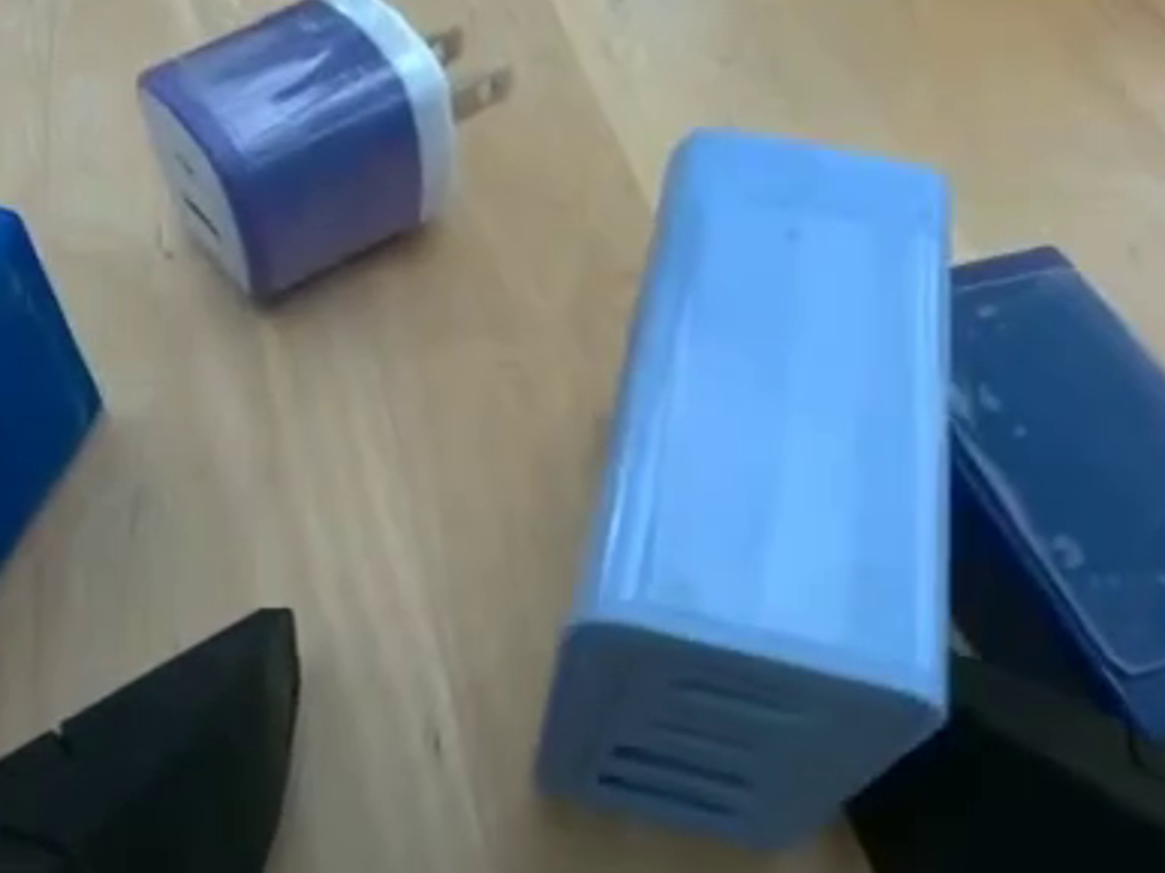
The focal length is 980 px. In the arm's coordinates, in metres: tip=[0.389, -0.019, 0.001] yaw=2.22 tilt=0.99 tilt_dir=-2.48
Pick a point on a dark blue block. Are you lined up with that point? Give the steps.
Dark blue block: at (1151, 582)
Spot straight below the gripper: (549, 663)
Offset right in the picture ≈ 0.063 m
Offset up in the picture ≈ 0.001 m
Picture right, in the arm's axes = (cos(yaw), sin(yaw)) = (cos(2.22), sin(2.22)) = (-0.605, 0.797)
Picture up, in the arm's axes = (-sin(yaw), cos(yaw)) = (-0.797, -0.605)
Move = offset right * picture right + offset up * picture up = 0.063 * (-0.605, 0.797) + 0.001 * (-0.797, -0.605) = (-0.039, 0.050) m
New position = tip + move = (0.389, -0.019) + (-0.039, 0.050) = (0.350, 0.031) m
Distance to move = sqrt((-0.039)^2 + 0.050^2) = 0.063 m
Lined up (within 0.02 m)? 0.063 >= 0.02, so no
